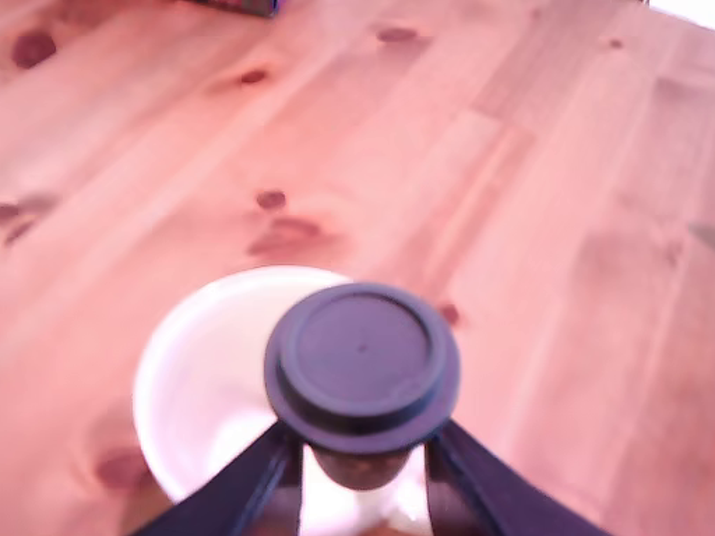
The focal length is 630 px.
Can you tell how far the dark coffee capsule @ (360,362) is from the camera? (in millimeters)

Around 101 mm

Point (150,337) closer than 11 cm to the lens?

Nope

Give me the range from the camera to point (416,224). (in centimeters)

Around 32.5 cm

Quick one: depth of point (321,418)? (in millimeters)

Around 96 mm

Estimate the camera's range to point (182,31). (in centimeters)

Around 41.4 cm

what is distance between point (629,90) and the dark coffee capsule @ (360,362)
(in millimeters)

Around 384 mm

